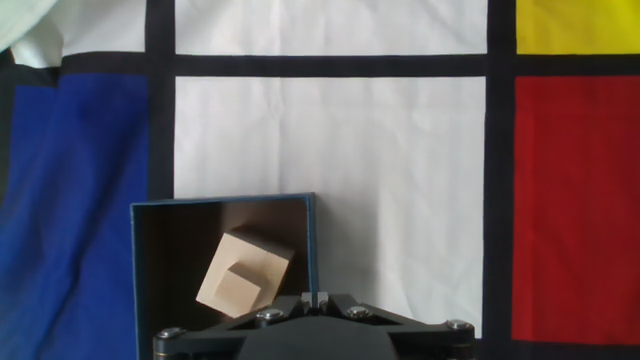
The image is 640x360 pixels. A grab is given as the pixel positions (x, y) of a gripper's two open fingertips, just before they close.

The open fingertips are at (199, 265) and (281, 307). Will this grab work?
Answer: Yes

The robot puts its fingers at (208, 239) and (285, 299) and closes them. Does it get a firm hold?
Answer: Yes

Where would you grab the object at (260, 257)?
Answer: [[200, 259], [288, 298]]

